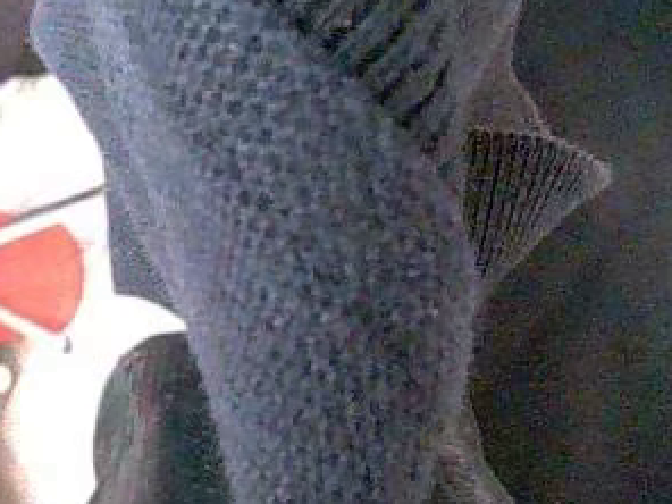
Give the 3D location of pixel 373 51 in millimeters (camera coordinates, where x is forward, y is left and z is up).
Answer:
(58, -2, 12)

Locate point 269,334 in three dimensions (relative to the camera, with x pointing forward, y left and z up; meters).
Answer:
(0.056, 0.004, -0.005)

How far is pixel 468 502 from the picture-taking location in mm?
66

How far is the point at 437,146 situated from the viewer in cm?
5.9

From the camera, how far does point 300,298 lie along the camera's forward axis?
5.5 cm

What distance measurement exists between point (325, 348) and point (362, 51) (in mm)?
18

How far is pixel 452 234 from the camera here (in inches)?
2.29

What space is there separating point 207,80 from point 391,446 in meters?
0.025

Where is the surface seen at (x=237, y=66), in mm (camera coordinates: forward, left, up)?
(58, 6, 11)

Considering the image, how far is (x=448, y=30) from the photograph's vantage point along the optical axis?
0.194 ft

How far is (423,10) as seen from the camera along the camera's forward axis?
2.31 inches

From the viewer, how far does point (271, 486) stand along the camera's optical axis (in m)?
0.055

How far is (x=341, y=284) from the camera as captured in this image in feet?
0.181

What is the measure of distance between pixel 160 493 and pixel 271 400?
13mm

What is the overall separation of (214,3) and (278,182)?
1.2cm

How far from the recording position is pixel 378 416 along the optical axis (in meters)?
0.055
